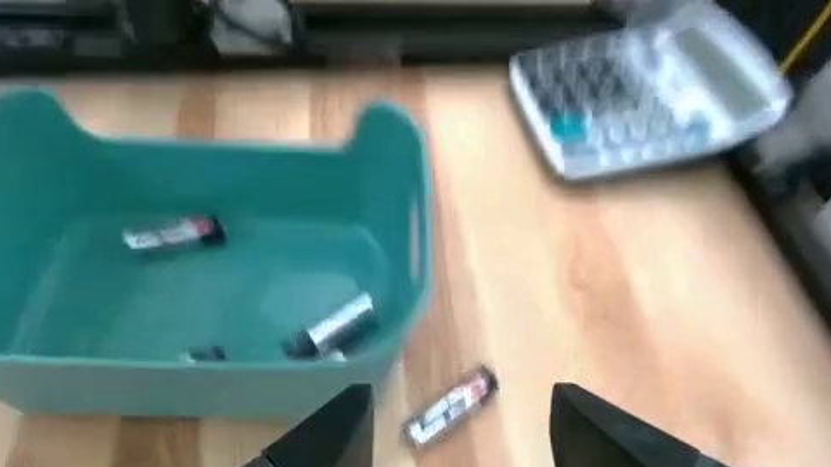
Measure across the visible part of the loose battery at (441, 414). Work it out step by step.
Actual size ≈ 5.1 cm
Opposite edges: (408, 442), (494, 373)
Size in the image = sqrt((494 - 408)^2 + (442 - 373)^2) = 110 px
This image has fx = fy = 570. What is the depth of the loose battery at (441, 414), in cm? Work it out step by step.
Distance from the camera = focal length * actual size / size in the image = 570 * 5.1 / 110 = 26.4 cm
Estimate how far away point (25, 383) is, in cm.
20.2
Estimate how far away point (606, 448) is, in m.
0.079
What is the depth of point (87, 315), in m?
0.273
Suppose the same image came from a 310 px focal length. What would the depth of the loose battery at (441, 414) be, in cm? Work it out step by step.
Distance from the camera = focal length * actual size / size in the image = 310 * 5.1 / 110 = 14.4 cm
